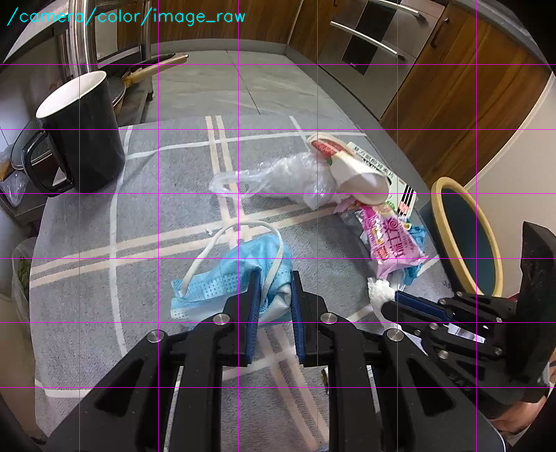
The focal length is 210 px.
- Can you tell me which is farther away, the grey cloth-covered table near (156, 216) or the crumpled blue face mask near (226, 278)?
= grey cloth-covered table
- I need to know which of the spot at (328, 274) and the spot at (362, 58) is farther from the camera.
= spot at (362, 58)
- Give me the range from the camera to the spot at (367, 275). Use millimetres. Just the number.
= 201
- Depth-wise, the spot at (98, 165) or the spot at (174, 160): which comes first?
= spot at (98, 165)
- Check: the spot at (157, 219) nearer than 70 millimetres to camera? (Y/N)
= N
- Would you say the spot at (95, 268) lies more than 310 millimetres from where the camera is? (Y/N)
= N
